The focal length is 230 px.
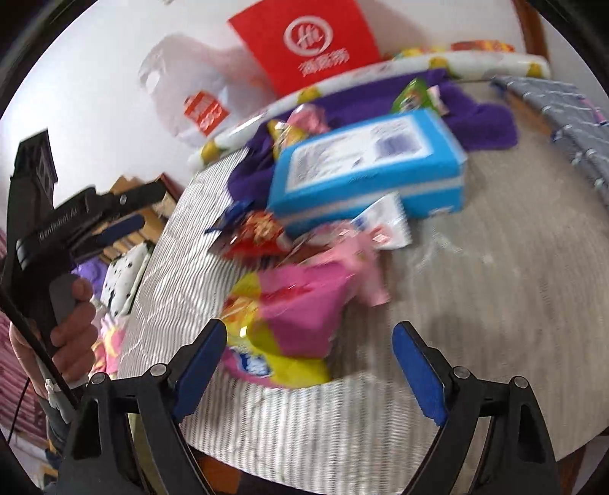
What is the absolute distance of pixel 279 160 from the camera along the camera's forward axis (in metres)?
0.214

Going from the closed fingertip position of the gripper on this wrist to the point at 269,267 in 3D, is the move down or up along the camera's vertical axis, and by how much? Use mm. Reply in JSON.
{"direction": "up", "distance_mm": 29}

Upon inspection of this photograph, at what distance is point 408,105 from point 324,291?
0.224 metres

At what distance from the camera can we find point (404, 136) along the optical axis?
154 mm

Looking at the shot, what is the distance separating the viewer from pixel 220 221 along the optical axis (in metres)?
0.247

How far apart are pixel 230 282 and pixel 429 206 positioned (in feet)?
0.678

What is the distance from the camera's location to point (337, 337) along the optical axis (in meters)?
0.162

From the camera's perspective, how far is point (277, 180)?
19.7cm

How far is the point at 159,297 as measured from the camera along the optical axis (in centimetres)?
30.4

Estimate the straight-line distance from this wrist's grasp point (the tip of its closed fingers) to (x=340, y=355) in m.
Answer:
0.045

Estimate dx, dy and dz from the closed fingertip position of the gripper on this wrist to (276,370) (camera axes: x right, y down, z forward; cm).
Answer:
(-2.1, 3.1, 0.1)

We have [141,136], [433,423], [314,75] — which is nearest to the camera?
[433,423]

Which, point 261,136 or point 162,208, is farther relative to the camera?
point 162,208

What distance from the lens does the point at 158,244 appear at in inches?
16.27

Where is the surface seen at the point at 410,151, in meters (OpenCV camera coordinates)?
(0.073, -0.078, 0.145)

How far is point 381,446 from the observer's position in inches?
4.20

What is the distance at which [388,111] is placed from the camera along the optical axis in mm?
286

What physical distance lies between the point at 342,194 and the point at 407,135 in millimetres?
72

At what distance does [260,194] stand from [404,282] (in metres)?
0.196

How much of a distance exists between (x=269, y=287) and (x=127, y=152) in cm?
92.3

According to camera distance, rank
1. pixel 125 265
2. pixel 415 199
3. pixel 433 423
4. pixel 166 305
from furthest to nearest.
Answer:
pixel 125 265 > pixel 166 305 > pixel 415 199 > pixel 433 423

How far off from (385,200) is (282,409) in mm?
173

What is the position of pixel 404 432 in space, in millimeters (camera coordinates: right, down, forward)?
(58, 107, 106)

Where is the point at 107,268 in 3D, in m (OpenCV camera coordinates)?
(-1.447, 0.067, 1.215)

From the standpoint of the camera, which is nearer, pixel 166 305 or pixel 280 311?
pixel 280 311

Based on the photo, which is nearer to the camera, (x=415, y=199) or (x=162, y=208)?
(x=415, y=199)

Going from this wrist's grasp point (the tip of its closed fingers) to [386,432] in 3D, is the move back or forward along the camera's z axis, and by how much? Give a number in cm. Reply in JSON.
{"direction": "back", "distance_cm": 1.8}
